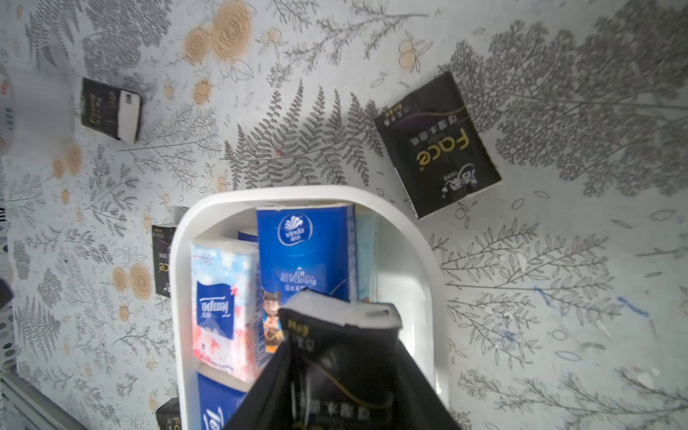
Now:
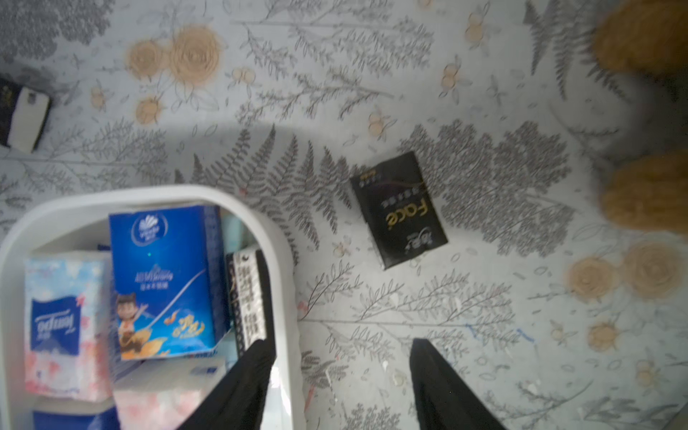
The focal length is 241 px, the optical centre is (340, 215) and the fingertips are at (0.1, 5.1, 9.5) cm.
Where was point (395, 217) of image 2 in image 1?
[428, 155]
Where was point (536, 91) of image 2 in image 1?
out of view
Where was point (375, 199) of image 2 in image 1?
[402, 138]
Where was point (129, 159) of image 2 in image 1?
[192, 138]
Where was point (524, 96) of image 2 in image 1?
out of view
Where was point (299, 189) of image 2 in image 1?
[328, 143]
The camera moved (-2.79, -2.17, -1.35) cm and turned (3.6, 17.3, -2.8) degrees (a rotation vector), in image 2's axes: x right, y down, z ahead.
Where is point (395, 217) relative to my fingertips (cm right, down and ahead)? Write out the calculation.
Same point in image 1: (428, 155)
Lens distortion: small
Corrected for the turn = (428, 155) rotated by (-3.6, -17.3, 2.8) degrees = (353, 176)
Parallax in x = 353 − 395 = -42 px
Pixels from centre = 353 − 340 = 13 px
Depth = (focal length × move right − pixels from centre × move ahead) / parallax = (241 × (-2.79) − 13 × (-1.35)) / (-42) = (-672.39 − (-17.55)) / (-42) = -654.84 / (-42) = 15.6 cm
Right of the camera = (x − centre x) × depth / focal length = (395 − 340) × 15.6 / 241 = 3.6 cm
Down from the camera = (y − centre y) × depth / focal length = (217 − 215) × 15.6 / 241 = 0.1 cm
From the fingertips = (right, down, depth) − fingertips = (3.6, 0.1, 15.6) − (0.1, 5.1, 9.5) = (3.5, -5.0, 6.1) cm
Would closing now pinch that exact spot? no
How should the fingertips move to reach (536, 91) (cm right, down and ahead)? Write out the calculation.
Same point in image 1: out of view, so can't triangulate
Depth by eye ≈ 17.1 cm
Right of the camera ≈ 14.0 cm
Down from the camera ≈ -8.2 cm
From the fingertips = (right, down, depth) − fingertips = (14.0, -8.2, 17.1) − (0.1, 5.1, 9.5) = (13.9, -13.3, 7.6) cm
Would closing now pinch that exact spot? no
